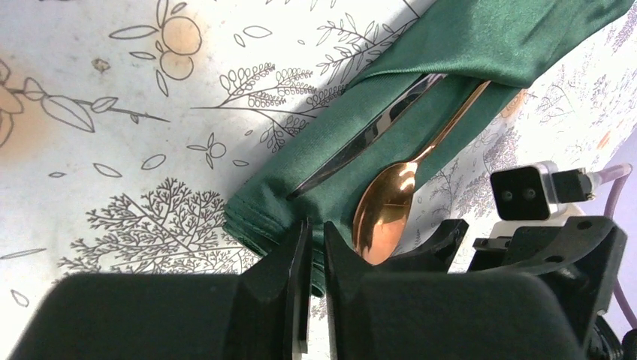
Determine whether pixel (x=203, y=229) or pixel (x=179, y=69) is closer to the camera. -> pixel (x=179, y=69)
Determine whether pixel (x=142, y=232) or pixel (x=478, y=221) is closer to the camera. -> pixel (x=142, y=232)
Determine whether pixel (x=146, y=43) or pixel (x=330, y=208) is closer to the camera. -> pixel (x=146, y=43)
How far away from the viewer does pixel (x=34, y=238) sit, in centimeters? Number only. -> 8.8
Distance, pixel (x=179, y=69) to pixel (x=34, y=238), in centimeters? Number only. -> 6.2
